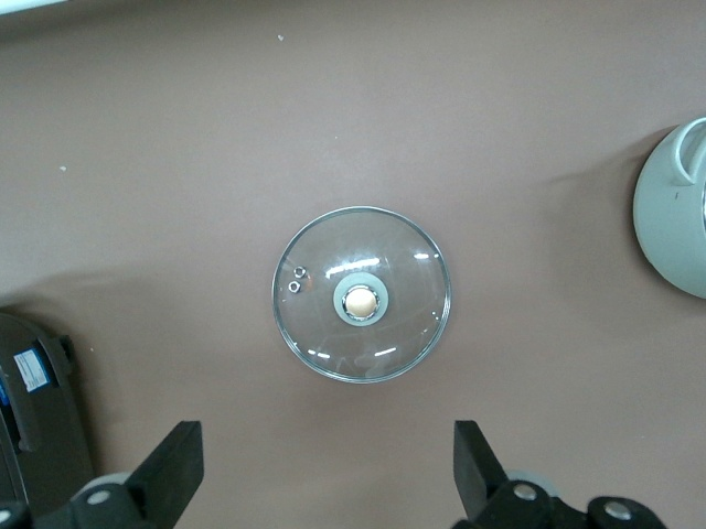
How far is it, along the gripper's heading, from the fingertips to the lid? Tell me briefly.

Still 39.0 cm.

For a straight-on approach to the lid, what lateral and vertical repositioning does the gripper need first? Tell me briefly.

1.6 cm right and 0.5 cm up.

